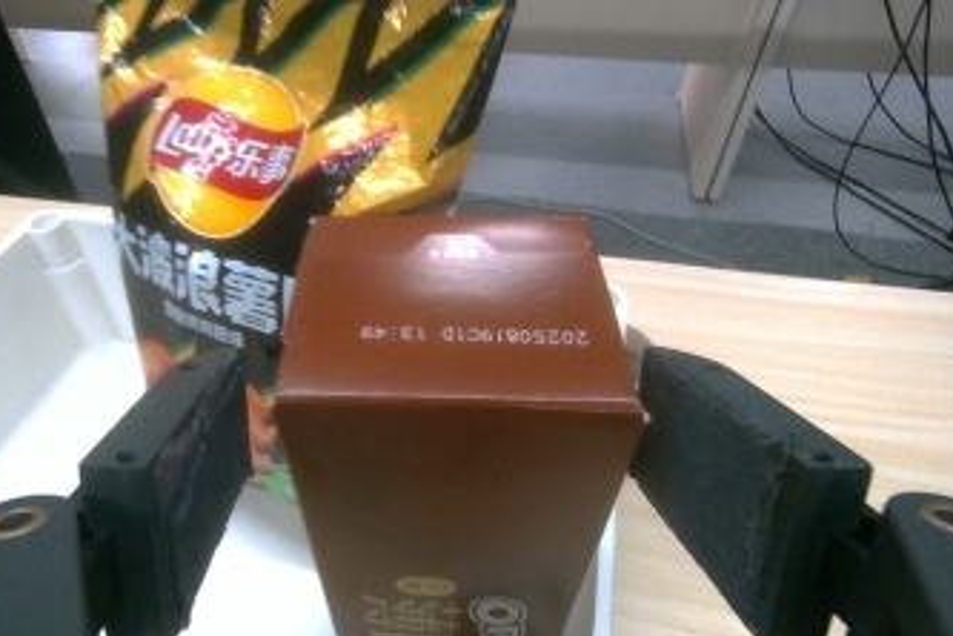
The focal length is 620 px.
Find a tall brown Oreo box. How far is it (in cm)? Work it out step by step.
Location: (459, 413)
Opposite edges: (287, 451), (631, 451)
Apparent size = 631 − 287 = 344 px
Actual size ≈ 4.2 cm
Depth = focal length × actual size ÷ apparent size = 620 × 4.2 ÷ 344 = 7.6 cm
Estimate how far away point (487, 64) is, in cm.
15.9
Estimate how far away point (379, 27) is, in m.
0.176
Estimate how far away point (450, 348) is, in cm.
7.8
